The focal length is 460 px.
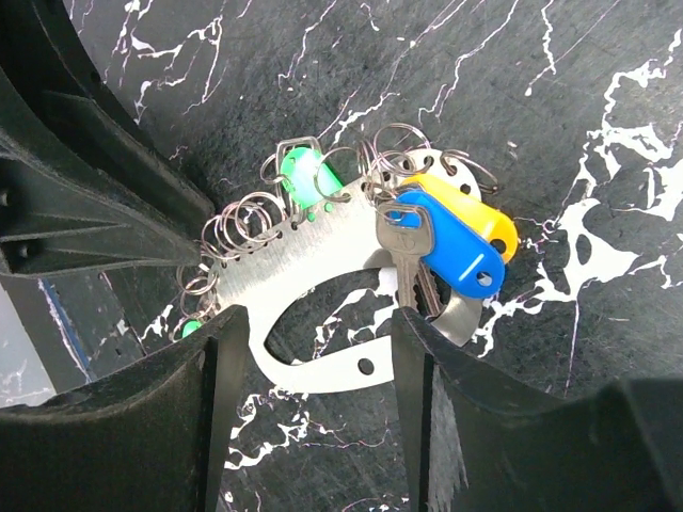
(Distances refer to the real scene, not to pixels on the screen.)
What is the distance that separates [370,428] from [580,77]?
161mm

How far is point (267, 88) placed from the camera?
0.21m

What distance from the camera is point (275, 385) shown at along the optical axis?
0.777 feet

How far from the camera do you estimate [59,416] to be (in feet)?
0.17

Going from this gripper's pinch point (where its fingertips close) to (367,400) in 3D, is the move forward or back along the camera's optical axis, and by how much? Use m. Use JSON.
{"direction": "forward", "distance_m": 0.059}

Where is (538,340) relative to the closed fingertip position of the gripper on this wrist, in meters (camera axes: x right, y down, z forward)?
(0.079, 0.011, 0.016)

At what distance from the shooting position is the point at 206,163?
24.0 centimetres

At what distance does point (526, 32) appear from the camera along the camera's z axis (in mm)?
154

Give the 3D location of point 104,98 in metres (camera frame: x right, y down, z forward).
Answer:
(-0.103, -0.068, 0.200)

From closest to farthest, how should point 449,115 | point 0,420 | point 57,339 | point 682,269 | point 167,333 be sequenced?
point 0,420, point 682,269, point 449,115, point 167,333, point 57,339

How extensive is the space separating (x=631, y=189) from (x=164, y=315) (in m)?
0.24

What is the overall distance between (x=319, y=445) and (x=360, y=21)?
0.19m

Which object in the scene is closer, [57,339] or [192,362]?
[192,362]

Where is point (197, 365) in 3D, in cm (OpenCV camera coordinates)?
(-3.0, 2.3, 9.6)

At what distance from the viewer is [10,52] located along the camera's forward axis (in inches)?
6.95

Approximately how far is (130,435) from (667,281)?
15.4cm

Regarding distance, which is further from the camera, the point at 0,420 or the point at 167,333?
the point at 167,333

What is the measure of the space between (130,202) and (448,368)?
160 mm

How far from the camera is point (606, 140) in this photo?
146 millimetres

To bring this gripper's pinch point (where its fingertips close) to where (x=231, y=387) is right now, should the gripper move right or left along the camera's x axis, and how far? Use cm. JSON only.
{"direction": "left", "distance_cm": 2.0}

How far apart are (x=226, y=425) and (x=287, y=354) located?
115mm

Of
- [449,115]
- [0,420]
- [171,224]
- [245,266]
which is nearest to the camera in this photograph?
[0,420]

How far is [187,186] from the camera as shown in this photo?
8.83 inches

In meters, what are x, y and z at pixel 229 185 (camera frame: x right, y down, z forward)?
(-0.056, -0.036, 0.234)

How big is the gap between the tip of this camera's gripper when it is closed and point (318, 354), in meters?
0.07

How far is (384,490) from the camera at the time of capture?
21.0 cm
